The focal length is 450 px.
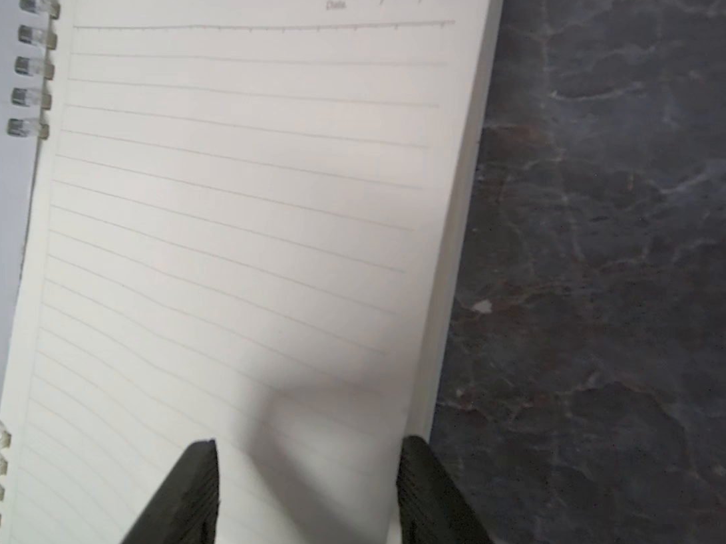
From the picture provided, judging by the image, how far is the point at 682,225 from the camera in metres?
0.106

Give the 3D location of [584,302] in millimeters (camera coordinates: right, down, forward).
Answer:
(50, 6, 112)

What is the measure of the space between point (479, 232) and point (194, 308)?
0.081 m

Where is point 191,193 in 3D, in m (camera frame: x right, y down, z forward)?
(-0.050, -0.022, 0.124)

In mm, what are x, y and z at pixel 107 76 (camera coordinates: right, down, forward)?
(-85, -61, 135)

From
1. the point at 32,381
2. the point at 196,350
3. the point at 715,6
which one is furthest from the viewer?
the point at 32,381

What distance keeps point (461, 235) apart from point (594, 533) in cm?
6.9

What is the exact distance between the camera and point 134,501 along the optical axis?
0.142 metres

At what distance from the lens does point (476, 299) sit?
0.117m

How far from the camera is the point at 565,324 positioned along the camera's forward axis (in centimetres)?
11.3

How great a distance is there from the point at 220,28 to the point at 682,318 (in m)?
0.133

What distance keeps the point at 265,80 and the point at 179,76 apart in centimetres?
3.1

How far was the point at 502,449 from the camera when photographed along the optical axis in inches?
4.68

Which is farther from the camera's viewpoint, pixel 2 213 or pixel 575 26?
pixel 2 213

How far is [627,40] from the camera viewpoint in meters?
0.105

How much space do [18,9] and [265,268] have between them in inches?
4.79

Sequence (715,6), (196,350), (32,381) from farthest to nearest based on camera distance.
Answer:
(32,381) → (196,350) → (715,6)

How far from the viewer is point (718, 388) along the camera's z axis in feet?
0.351

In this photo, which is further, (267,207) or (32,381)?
(32,381)

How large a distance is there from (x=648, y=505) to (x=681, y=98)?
83 mm

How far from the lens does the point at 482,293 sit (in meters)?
0.117

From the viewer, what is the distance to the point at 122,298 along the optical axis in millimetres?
138

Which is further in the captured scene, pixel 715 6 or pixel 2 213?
pixel 2 213
